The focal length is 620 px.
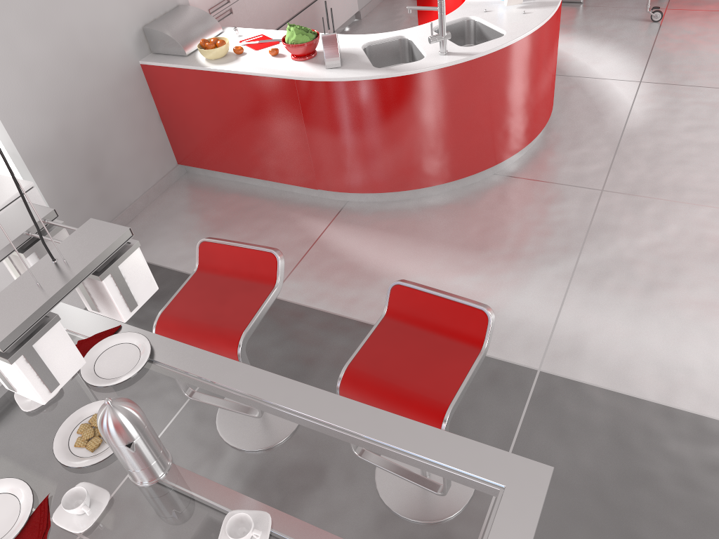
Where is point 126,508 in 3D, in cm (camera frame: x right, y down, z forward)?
(-57, 59, 152)

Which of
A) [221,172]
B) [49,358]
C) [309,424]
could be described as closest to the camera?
[49,358]

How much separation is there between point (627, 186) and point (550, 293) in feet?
3.57

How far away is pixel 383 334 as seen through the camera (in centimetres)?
219

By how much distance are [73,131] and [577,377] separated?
3150 mm

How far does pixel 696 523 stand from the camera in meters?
2.29

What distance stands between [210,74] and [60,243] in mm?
2982

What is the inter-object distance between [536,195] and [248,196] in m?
1.92

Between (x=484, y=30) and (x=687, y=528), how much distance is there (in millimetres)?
2922

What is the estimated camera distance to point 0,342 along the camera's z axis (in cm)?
95

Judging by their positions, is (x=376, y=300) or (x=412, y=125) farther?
(x=412, y=125)

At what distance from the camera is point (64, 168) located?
12.3 ft

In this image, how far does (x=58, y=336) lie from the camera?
1041 millimetres

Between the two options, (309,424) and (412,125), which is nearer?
(309,424)

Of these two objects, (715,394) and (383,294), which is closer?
(715,394)

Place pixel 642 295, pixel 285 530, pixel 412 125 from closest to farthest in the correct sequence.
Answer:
pixel 285 530 → pixel 642 295 → pixel 412 125

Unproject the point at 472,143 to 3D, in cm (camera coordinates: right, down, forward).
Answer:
(70, -78, 384)

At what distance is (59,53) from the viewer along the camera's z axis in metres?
3.55

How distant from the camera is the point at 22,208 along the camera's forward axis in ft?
4.04

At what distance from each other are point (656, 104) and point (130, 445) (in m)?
4.33

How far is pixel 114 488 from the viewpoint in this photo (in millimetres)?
1570

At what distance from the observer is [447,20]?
390cm

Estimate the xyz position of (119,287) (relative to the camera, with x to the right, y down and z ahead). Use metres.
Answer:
(-0.44, 0.03, 1.14)
